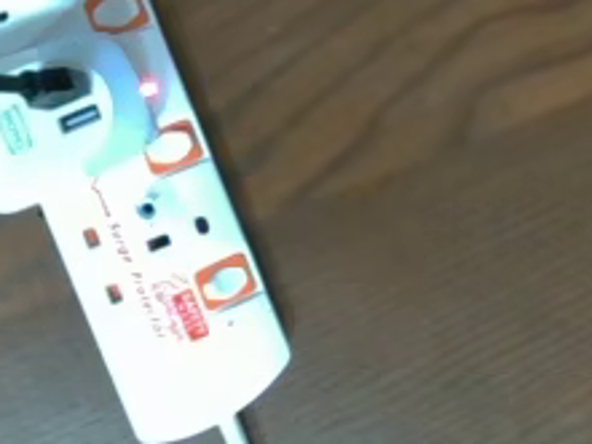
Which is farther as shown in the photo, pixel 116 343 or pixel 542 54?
pixel 542 54

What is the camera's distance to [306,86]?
0.347 meters

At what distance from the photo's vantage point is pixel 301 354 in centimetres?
35.5

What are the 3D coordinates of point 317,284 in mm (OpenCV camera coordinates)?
(8, 25, 353)

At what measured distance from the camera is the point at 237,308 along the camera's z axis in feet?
1.066

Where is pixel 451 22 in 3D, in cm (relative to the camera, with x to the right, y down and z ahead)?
(6.2, -8.1, 35.1)

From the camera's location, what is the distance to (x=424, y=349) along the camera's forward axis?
1.179ft

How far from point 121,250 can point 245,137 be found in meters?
0.068

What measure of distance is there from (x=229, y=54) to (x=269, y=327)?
0.355 feet

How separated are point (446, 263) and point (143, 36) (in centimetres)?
15.0

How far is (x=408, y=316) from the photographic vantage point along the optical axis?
14.09 inches

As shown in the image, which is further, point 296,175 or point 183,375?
point 296,175

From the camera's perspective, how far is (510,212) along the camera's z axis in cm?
35.8

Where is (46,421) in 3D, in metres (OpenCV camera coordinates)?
(-0.100, 0.079, 0.346)

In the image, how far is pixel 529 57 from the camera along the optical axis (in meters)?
0.354

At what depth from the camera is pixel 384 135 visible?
0.351m

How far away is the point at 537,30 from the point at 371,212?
0.329 feet

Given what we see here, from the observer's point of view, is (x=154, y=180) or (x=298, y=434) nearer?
(x=154, y=180)

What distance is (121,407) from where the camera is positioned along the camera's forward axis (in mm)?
349

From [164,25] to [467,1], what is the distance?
12.2 cm

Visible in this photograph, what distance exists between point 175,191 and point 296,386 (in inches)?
3.78
